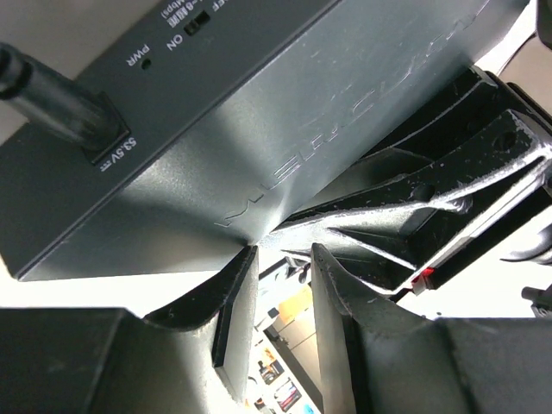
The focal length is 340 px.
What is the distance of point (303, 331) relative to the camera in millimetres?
3228

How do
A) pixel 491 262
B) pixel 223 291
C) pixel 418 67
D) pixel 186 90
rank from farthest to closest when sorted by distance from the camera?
pixel 491 262
pixel 418 67
pixel 223 291
pixel 186 90

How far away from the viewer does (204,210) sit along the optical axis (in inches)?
3.62

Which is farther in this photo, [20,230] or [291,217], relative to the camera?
[291,217]

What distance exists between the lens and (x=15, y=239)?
61mm

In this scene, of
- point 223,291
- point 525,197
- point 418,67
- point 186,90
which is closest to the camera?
point 186,90

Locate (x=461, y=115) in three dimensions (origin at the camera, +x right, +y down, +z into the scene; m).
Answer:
(0.082, -0.042, 0.151)

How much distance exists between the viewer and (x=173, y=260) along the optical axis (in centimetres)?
10.4

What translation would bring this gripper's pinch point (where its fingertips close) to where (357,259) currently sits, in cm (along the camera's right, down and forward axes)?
(4.1, 0.9, 3.4)

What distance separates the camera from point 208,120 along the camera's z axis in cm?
6.1

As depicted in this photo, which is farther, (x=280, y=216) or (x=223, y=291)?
(x=280, y=216)

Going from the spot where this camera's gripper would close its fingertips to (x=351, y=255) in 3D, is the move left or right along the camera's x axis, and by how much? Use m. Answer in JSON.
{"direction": "right", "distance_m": 0.037}

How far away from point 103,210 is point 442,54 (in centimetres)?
11.7

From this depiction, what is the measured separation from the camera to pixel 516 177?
0.125 m

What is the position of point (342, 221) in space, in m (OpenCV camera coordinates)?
(0.029, 0.006, 0.159)

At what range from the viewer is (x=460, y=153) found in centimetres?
13.6

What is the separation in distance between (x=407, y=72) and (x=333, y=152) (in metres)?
0.036

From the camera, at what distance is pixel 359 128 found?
0.121 metres

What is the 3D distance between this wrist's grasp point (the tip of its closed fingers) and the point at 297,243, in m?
0.023

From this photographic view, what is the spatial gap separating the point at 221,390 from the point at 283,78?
6.4 cm

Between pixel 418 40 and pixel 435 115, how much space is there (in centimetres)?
6.7

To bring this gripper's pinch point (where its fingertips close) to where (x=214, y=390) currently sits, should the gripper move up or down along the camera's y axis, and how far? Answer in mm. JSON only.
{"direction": "down", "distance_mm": 17}

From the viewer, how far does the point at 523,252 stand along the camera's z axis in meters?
0.169

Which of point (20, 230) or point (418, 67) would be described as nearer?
point (20, 230)

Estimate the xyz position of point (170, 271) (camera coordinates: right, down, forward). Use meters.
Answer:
(-0.036, 0.021, 0.110)

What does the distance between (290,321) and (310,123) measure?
3.367 metres
